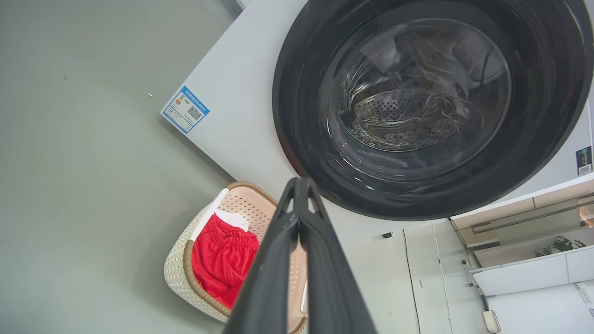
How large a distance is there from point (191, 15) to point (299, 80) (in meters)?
0.730

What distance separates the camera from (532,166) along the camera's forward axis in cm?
37.9

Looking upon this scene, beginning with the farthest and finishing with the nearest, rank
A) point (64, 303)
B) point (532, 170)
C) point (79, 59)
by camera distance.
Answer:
point (79, 59) → point (532, 170) → point (64, 303)

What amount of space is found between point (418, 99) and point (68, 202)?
65.1 centimetres

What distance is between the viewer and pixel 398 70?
0.399 meters

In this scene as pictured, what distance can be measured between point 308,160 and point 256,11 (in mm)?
278

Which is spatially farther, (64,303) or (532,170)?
(532,170)

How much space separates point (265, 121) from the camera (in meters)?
0.477

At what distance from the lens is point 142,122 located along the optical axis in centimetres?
52.0

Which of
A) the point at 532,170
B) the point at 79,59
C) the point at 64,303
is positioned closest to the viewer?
the point at 64,303

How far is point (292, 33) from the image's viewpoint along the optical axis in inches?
13.87

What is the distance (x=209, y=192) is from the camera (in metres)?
0.588

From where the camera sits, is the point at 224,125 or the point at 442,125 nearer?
the point at 442,125

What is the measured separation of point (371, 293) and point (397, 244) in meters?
0.613

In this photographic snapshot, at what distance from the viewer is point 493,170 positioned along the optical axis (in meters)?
0.417

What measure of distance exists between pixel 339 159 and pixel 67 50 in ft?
2.039

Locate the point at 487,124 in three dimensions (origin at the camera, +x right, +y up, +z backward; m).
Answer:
(0.337, 0.097, -0.389)

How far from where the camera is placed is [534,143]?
358mm

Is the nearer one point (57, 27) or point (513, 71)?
point (513, 71)

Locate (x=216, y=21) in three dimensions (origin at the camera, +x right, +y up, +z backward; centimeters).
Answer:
(-34.4, 66.1, -92.2)

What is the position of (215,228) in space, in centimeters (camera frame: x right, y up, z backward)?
(-17.4, -10.5, -47.6)

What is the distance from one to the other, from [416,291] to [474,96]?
1.461 meters

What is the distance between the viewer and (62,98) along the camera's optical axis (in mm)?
407
